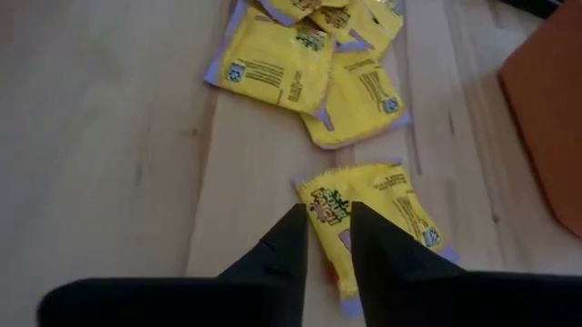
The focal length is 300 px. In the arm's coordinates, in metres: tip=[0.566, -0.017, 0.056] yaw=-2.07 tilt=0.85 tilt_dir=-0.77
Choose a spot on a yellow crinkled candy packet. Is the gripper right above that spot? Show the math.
Yellow crinkled candy packet: pixel (365, 24)
Spot straight below the gripper: (282, 244)
Gap right in the picture ~ 0.064 m
Gap up in the picture ~ 0.179 m
Picture right, in the arm's axes = (cos(yaw), sin(yaw)) = (cos(-2.07), sin(-2.07)) = (-0.479, -0.878)
Picture up, in the arm's axes = (-sin(yaw), cos(yaw)) = (0.878, -0.479)
Move = gap right * picture right + gap up * picture up = 0.064 * (-0.479, -0.878) + 0.179 * (0.878, -0.479) = (0.127, -0.142) m
New position = tip + move = (0.566, -0.017) + (0.127, -0.142) = (0.693, -0.159) m
Length of the move = sqrt(0.127**2 + (-0.142)**2) = 0.191 m
Lined up (within 0.02 m)? 0.191 >= 0.02, so no
